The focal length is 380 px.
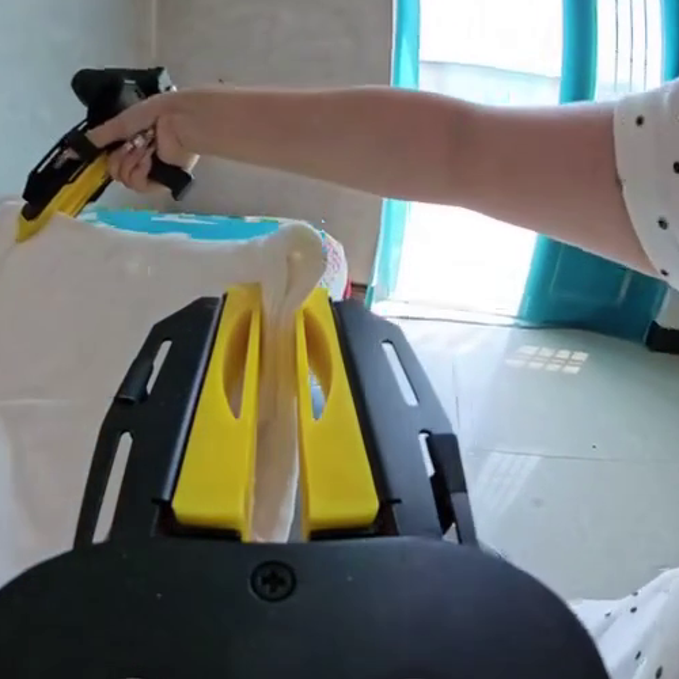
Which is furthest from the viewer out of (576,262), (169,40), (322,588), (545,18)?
(576,262)

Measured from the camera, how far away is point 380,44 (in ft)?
4.573

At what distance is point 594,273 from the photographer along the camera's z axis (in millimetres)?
2147

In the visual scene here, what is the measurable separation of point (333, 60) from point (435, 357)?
1671 mm

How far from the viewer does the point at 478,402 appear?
1923 mm

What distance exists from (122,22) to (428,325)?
2.489 metres

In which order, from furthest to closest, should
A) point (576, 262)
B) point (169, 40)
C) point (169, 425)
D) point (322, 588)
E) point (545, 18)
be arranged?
point (576, 262) > point (169, 40) > point (545, 18) > point (169, 425) > point (322, 588)

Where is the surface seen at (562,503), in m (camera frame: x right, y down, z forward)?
(0.939, 0.699, 1.409)

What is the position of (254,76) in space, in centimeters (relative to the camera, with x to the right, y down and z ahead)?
(-39.0, -128.6, 155.8)

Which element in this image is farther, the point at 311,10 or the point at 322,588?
the point at 311,10

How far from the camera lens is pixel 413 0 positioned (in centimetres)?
126.9

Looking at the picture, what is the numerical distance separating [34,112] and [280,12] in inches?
47.70

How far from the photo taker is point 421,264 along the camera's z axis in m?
2.370

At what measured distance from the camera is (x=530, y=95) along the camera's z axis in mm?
1491

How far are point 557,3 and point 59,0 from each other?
220.7cm

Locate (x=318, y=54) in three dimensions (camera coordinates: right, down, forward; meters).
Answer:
(-0.061, -1.312, 1.462)

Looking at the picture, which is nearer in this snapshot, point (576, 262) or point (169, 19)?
point (169, 19)

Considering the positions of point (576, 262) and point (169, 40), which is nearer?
point (169, 40)

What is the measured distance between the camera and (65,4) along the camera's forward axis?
0.886m

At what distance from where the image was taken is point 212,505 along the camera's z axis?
0.064m

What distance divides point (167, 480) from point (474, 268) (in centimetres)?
249.6

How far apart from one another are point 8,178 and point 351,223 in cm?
156.1

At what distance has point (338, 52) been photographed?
1.443m
